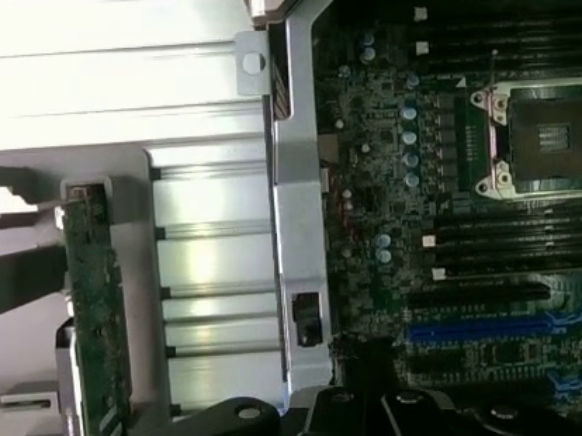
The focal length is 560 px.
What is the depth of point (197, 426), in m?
0.096
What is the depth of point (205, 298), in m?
0.364
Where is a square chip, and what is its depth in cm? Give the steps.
Pixel: (553, 132)
Opposite edges: (554, 98), (556, 178)
Span in pixels = sqrt((556 - 554)**2 + (178 - 98)**2) = 80 px
Actual span ~ 5.0 cm
Depth = focal length * actual span / span in pixels = 560 * 5.0 / 80 = 35.0 cm
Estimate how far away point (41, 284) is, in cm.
33.5
